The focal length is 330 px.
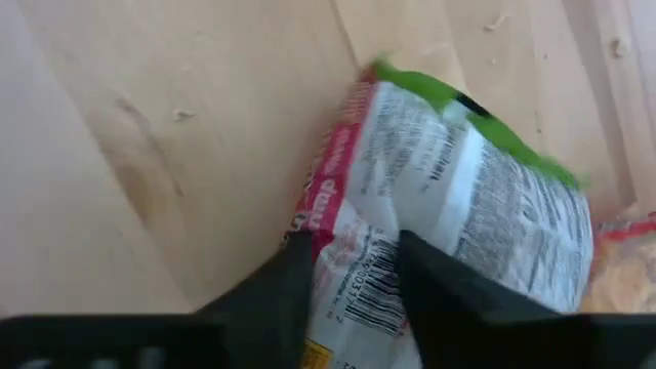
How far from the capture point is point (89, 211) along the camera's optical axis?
9.7cm

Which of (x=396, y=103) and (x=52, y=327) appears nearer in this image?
(x=52, y=327)

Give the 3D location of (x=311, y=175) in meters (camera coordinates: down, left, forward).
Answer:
(-0.003, 0.004, 0.103)

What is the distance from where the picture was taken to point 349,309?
9.0 centimetres

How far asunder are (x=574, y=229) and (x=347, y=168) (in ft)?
0.29

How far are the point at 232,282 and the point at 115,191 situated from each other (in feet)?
0.15

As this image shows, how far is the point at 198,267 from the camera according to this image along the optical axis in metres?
0.11

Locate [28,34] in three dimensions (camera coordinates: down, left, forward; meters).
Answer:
(-0.041, 0.080, 0.089)

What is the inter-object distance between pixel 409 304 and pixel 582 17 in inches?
6.37

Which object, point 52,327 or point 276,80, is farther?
point 276,80

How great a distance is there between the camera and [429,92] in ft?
0.35

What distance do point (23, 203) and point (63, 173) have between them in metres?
0.01

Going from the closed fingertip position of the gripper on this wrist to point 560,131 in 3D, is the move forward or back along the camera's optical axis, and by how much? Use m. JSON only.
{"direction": "forward", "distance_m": 0.046}

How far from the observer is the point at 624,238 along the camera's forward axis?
0.15 meters

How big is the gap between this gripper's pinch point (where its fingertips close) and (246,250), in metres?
0.04

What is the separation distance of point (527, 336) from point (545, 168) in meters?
0.10

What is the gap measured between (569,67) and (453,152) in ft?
0.34

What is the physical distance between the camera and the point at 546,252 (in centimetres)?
11.0

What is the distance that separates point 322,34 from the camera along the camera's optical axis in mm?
115

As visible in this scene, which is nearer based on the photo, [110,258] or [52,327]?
[52,327]

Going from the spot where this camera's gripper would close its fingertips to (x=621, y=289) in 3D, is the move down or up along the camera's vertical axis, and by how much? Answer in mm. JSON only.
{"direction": "down", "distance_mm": 26}

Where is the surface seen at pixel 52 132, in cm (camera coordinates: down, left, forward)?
(-1.5, 7.6, 9.2)

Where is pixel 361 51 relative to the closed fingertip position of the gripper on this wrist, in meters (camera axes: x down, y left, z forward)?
(-0.067, -0.003, 0.011)

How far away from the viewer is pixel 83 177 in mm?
96

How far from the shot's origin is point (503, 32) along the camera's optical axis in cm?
14.0
